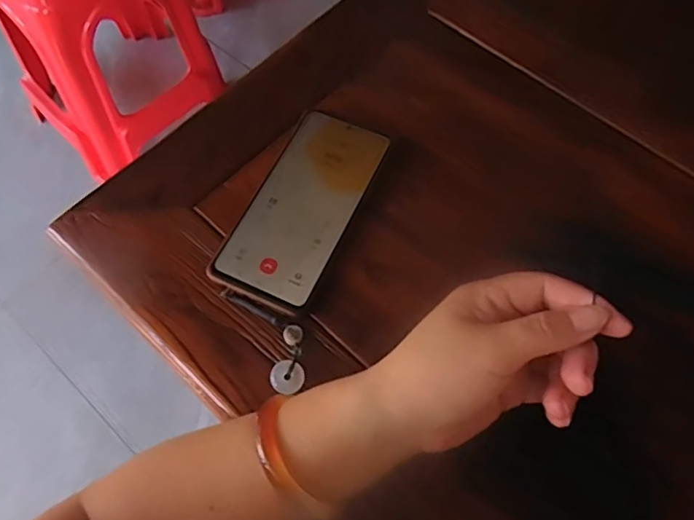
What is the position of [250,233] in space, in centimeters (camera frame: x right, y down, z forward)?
(-6.8, -1.9, 39.1)

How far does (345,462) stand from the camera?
0.284 metres

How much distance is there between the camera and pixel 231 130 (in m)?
0.430

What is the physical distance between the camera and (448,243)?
408mm

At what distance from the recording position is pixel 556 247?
0.412 metres

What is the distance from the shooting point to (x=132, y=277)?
381 mm

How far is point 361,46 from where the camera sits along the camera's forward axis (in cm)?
48.5

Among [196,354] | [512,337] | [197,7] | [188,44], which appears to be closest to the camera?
[512,337]

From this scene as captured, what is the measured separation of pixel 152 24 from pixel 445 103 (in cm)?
120.5

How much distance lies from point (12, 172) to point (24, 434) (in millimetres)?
652

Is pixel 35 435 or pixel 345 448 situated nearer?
pixel 345 448

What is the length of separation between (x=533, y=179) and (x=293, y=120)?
0.613 ft

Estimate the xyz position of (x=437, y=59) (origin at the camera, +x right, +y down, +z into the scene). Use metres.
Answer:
(0.077, -0.172, 0.486)

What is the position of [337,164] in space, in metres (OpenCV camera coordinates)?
(-0.007, -0.071, 0.416)

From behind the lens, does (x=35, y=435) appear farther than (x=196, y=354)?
Yes

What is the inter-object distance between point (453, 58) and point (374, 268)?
0.215 m

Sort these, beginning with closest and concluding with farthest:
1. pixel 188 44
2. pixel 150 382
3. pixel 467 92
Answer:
pixel 467 92 → pixel 150 382 → pixel 188 44

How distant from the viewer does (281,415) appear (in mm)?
296

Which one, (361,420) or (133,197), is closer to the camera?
(361,420)

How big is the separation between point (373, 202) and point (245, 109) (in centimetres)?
12.9

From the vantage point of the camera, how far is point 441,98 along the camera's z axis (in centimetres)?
46.3

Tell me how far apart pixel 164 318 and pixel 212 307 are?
34 mm

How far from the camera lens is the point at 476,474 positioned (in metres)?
0.385
